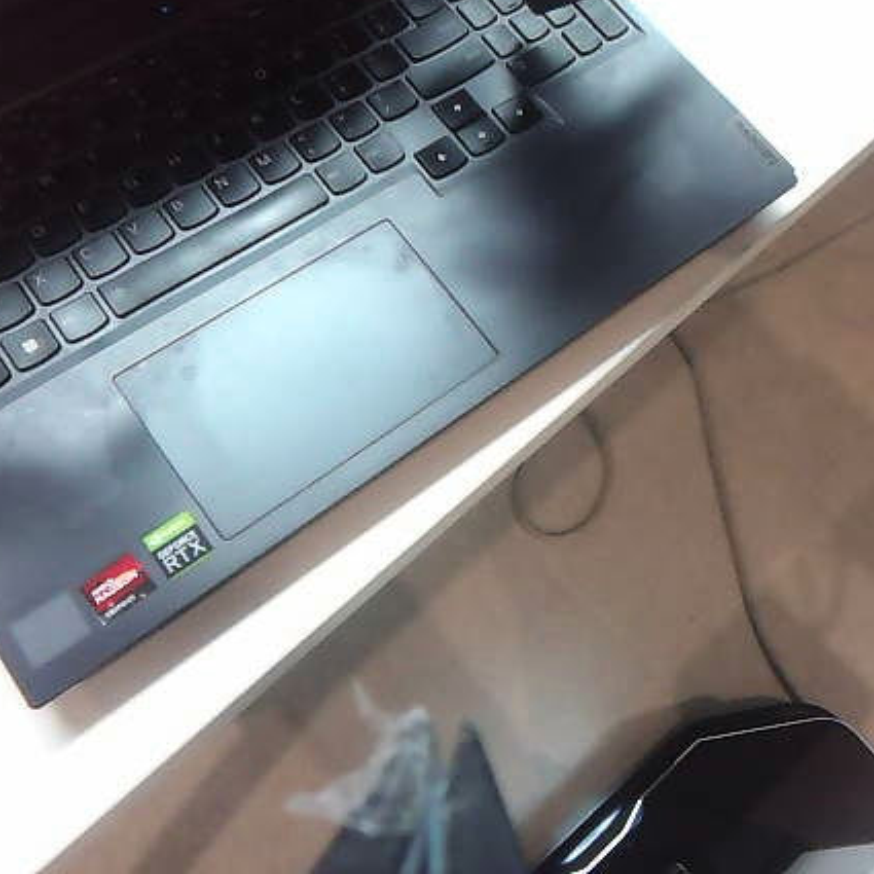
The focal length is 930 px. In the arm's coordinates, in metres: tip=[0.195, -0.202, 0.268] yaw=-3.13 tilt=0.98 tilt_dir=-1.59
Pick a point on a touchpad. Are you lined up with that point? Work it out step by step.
Touchpad: at (307, 371)
Where the gripper would land, going straight down: (455, 825)
Gap right in the picture ≈ -0.064 m
Gap up in the picture ≈ 0.152 m
Picture right, in the arm's axes = (cos(yaw), sin(yaw)) = (cos(-3.13), sin(-3.13)) = (-1.000, -0.012)
Picture up, in the arm's axes = (-sin(yaw), cos(yaw)) = (0.012, -1.000)
Move = gap right × picture right + gap up × picture up = -0.064 × (-1.000, -0.012) + 0.152 × (0.012, -1.000) = (0.066, -0.151) m
New position = tip + move = (0.195, -0.202) + (0.066, -0.151) = (0.261, -0.353) m
Length of the move = √(0.066² + (-0.151)²) = 0.165 m
Lined up (within 0.02 m)? 0.165 ≥ 0.02, so no
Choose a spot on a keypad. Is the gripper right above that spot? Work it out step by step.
Keypad: at (165, 155)
Where the gripper would land, going straight down: (455, 825)
Gap right in the picture ≈ -0.130 m
Gap up in the picture ≈ 0.242 m
Picture right, in the arm's axes = (cos(yaw), sin(yaw)) = (cos(-3.13), sin(-3.13)) = (-1.000, -0.012)
Picture up, in the arm's axes = (-sin(yaw), cos(yaw)) = (0.012, -1.000)
Move = gap right × picture right + gap up × picture up = -0.130 × (-1.000, -0.012) + 0.242 × (0.012, -1.000) = (0.133, -0.240) m
New position = tip + move = (0.195, -0.202) + (0.133, -0.240) = (0.328, -0.442) m
Length of the move = √(0.133² + (-0.240)²) = 0.274 m
Lined up (within 0.02 m)? 0.274 ≥ 0.02, so no
